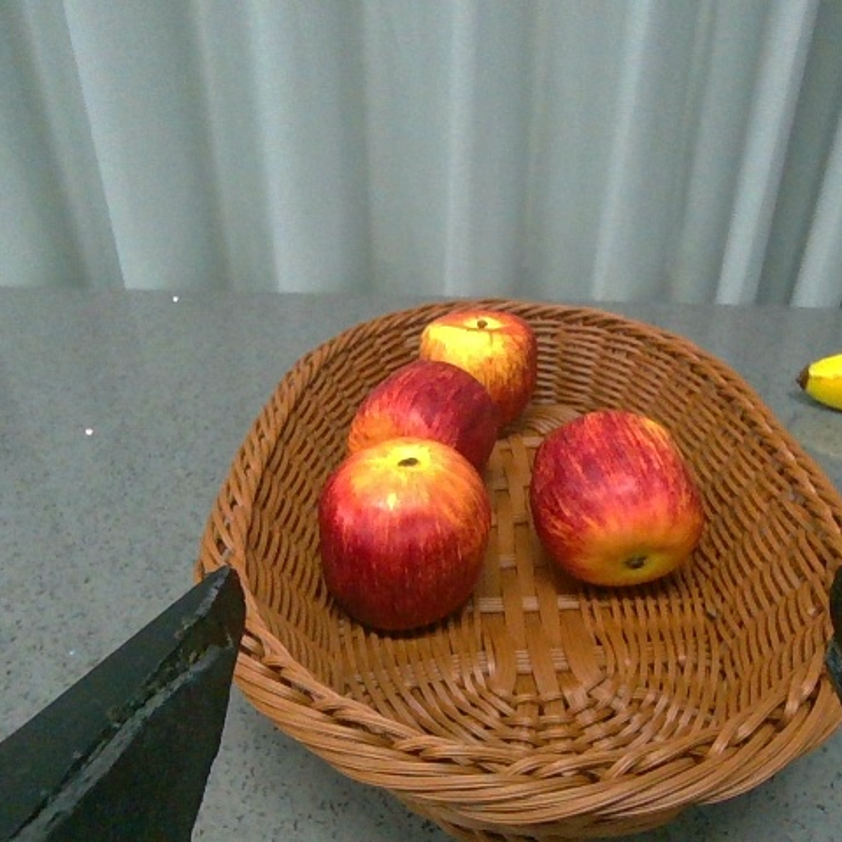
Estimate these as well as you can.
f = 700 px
| Aim at the apple basket seen at column 339, row 737 image vertical direction | Down |
| the apple basket seen at column 339, row 737 depth along approach from the gripper tips | 3cm |
| the apple basket seen at column 339, row 737 left-right relation to gripper | Left |
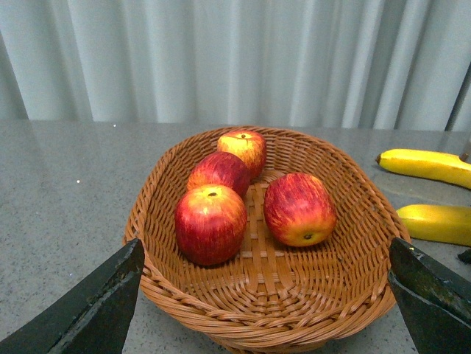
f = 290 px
| Aim at the apple basket seen at column 353, row 310 image vertical direction | Down |
| the apples seen at column 211, row 223 depth along approach from the gripper tips | 12cm |
| the apples seen at column 211, row 223 left-right relation to gripper | Left |
